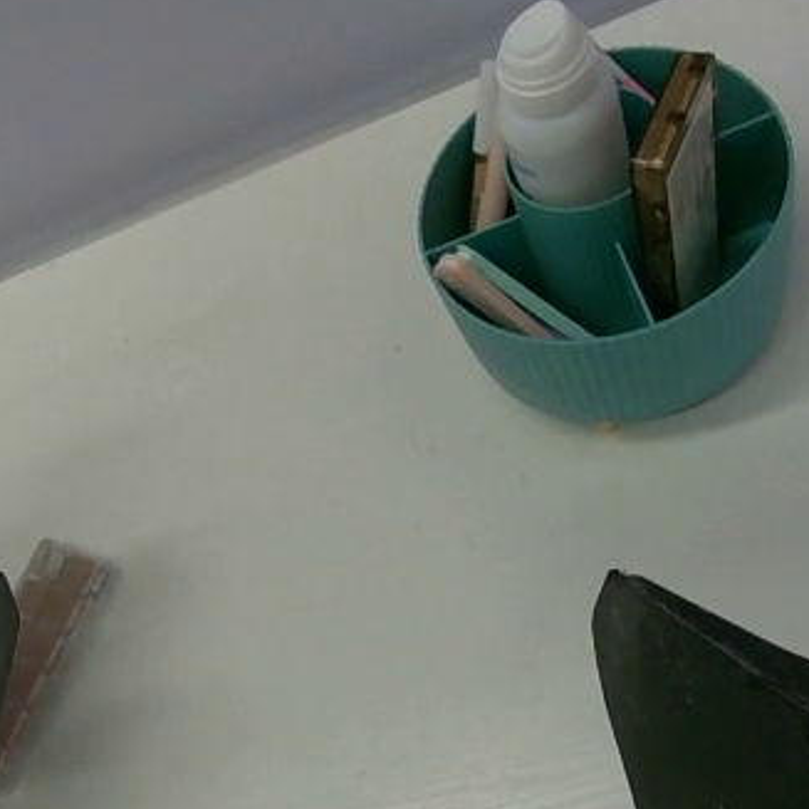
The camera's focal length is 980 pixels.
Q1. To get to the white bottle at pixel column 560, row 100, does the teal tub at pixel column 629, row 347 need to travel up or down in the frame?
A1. up

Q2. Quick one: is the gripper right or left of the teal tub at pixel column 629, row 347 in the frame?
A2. left

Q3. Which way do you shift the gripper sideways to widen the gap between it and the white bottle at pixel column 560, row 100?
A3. left

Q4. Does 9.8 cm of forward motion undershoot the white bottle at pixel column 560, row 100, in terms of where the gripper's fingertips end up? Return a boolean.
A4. true

